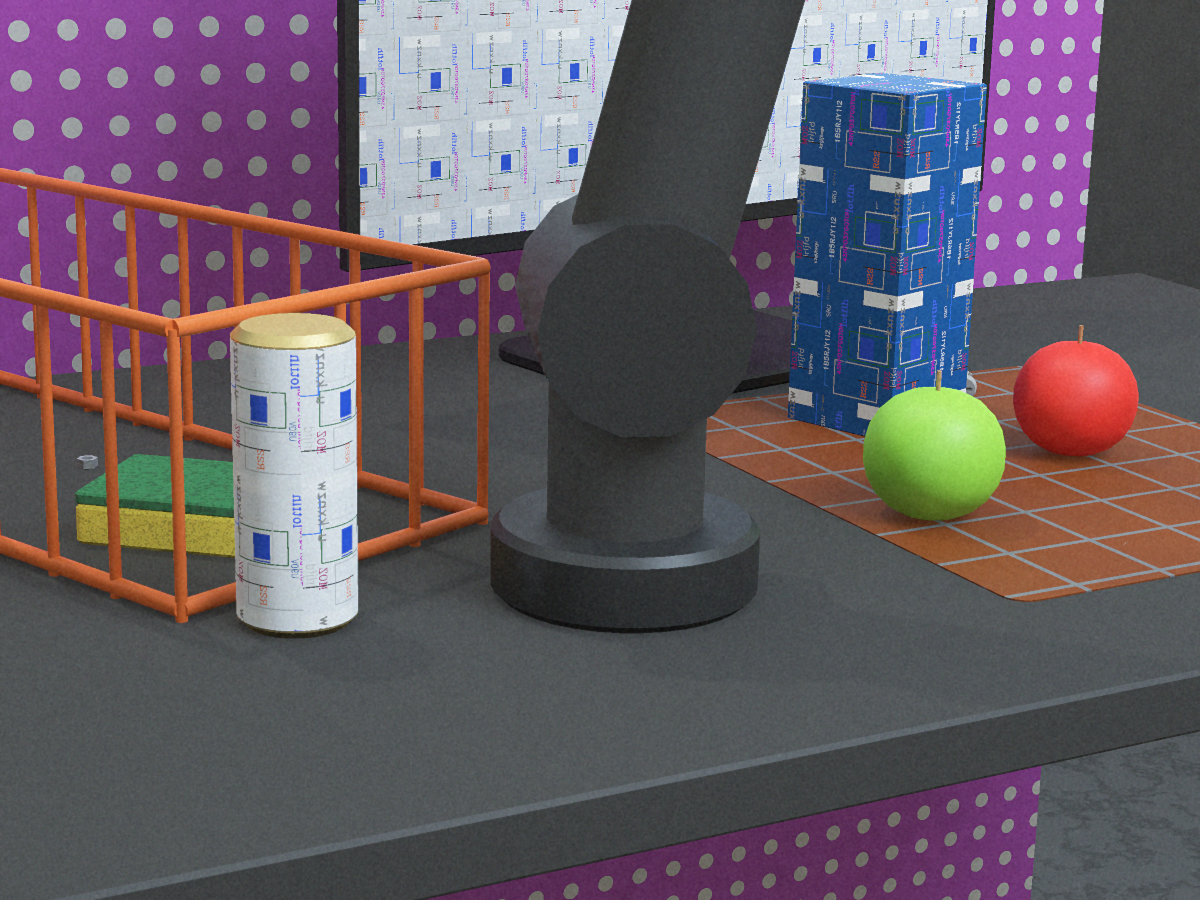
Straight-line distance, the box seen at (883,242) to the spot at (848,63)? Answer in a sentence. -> It comes to 0.28 meters.
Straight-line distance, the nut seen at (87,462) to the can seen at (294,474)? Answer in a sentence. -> It comes to 0.30 meters.
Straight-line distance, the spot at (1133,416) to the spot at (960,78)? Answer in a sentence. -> It comes to 0.41 meters.
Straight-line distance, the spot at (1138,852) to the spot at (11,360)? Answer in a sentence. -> It comes to 1.70 meters.
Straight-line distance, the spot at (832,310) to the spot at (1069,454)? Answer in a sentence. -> It comes to 0.16 meters.
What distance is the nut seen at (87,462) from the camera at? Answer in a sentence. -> Its depth is about 1.21 meters.
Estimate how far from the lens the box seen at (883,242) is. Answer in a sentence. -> Its depth is about 1.27 meters.
